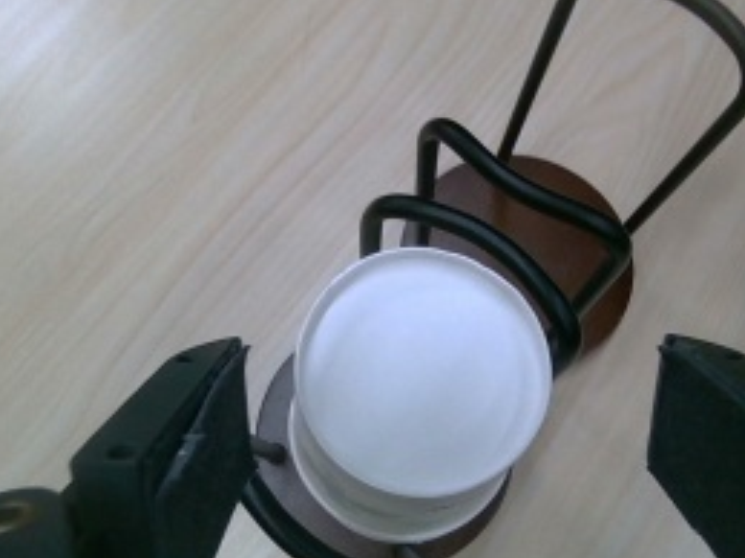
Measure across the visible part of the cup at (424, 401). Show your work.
Real size ≈ 5.1 cm
Opposite edges: (300, 339), (524, 451)
Size in pixels = √((524 − 300)² + (451 − 339)²) = 250 px
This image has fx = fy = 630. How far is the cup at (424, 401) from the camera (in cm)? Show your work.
Depth = focal length × real size / size in pixels = 630 × 5.1 / 250 = 12.9 cm
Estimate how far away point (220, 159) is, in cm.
30.7
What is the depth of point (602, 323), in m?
0.28
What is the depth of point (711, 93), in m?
0.33
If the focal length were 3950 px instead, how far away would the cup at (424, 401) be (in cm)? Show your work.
Depth = focal length × real size / size in pixels = 3950 × 5.1 / 250 = 80.6 cm
